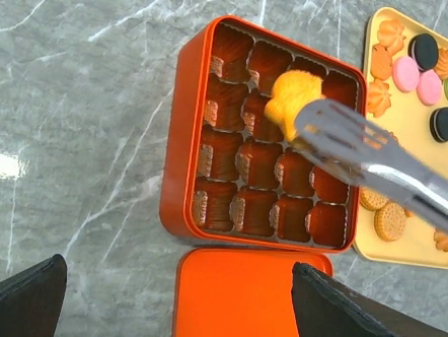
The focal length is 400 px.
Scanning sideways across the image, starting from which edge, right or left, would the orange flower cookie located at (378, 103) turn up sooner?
right
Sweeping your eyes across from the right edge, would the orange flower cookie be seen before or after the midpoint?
before
